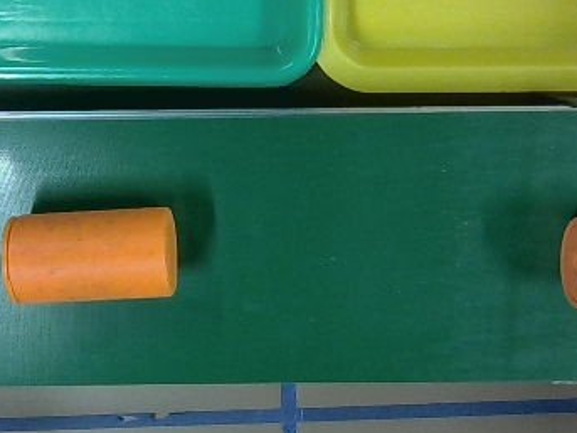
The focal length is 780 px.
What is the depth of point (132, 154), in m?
0.41
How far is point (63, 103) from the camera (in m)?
0.46
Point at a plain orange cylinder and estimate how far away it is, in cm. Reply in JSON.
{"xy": [108, 253], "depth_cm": 38.6}
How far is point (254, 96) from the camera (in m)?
0.46
